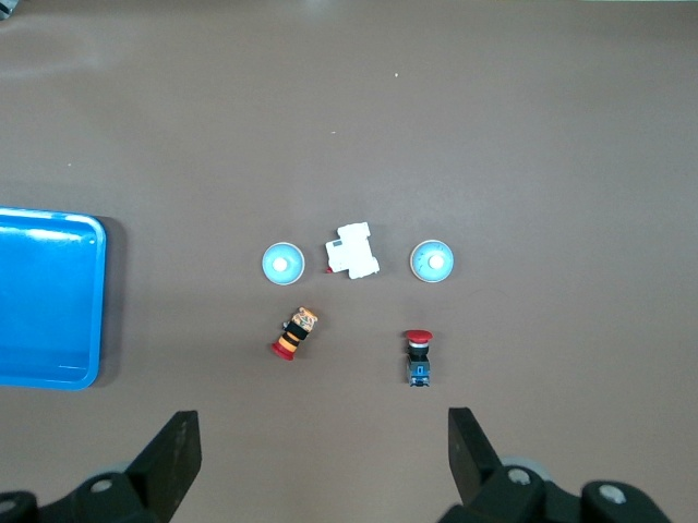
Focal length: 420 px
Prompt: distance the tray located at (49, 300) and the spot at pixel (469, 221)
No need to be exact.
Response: 66 cm

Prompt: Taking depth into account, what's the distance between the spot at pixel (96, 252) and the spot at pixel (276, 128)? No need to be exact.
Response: 32 cm

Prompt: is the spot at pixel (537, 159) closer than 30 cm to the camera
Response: no

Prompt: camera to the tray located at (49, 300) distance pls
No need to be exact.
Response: 64 cm

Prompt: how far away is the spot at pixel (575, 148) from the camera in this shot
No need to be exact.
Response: 64 cm

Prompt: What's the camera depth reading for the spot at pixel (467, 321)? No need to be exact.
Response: 65 cm

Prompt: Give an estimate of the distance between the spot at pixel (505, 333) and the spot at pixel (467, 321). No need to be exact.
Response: 6 cm

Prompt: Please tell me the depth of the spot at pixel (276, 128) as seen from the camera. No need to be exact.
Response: 64 cm

